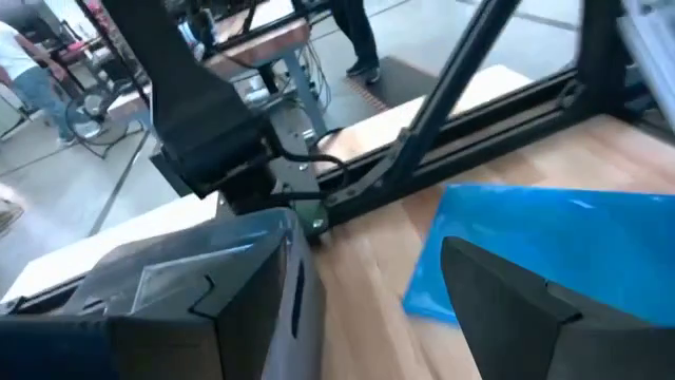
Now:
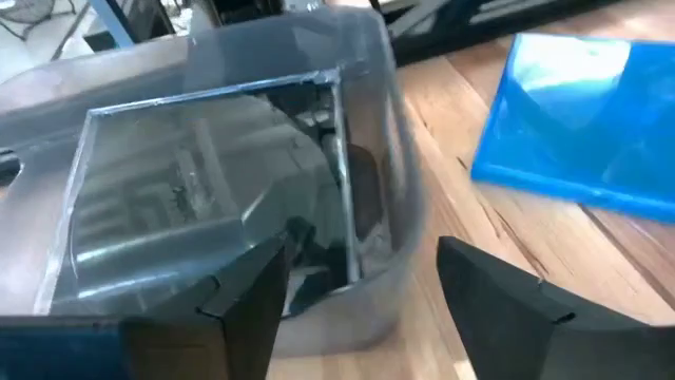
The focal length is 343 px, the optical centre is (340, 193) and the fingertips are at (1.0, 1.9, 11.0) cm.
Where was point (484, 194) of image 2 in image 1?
[411, 324]
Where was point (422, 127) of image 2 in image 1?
[374, 264]
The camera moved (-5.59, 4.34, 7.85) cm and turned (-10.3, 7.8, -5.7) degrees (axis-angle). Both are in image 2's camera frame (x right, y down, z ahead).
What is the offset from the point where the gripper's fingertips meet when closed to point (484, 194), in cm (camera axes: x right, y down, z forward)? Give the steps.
Same point in image 1: (411, 324)
Lens distortion: small
With the camera's turn undone = (411, 324) rotated by (10.3, -7.8, 5.7) degrees = (352, 259)
Shift in x = 352 - 484 = -132 px
Pixels from centre = 352 - 340 = 12 px
Depth = (focal length × move right - pixels from centre × move ahead) / shift = (343 × (-5.59) - 12 × 7.85) / (-132) = (-1917.37 - 94.2) / (-132) = -2011.57 / (-132) = 15.2 cm
Right of the camera = (x - centre x) × depth / focal length = (484 - 340) × 15.2 / 343 = 6.4 cm
Down from the camera = (y - centre y) × depth / focal length = (194 - 193) × 15.2 / 343 = 0.0 cm
From the fingertips = (right, down, depth) - fingertips = (6.4, 0.0, 15.2) - (1.0, 1.9, 11.0) = (5.4, -1.9, 4.2) cm
If I closed now, would that point be between the fingertips? no
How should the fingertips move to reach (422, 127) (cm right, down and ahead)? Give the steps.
Same point in image 1: (374, 264)
Lens distortion: small
With the camera's turn undone = (374, 264) rotated by (10.3, -7.8, 5.7) degrees = (323, 202)
Shift in x = 323 - 422 = -99 px
Pixels from centre = 323 - 340 = -17 px
Depth = (focal length × move right - pixels from centre × move ahead) / shift = (343 × (-5.59) - (-17) × 7.85) / (-99) = (-1917.37 - (-133.45)) / (-99) = -1783.92 / (-99) = 18.0 cm
Right of the camera = (x - centre x) × depth / focal length = (422 - 340) × 18.0 / 343 = 4.3 cm
Down from the camera = (y - centre y) × depth / focal length = (127 - 193) × 18.0 / 343 = -3.5 cm
From the fingertips = (right, down, depth) - fingertips = (4.3, -3.5, 18.0) - (1.0, 1.9, 11.0) = (3.3, -5.4, 7.0) cm
If I closed now, would that point be between the fingertips? no
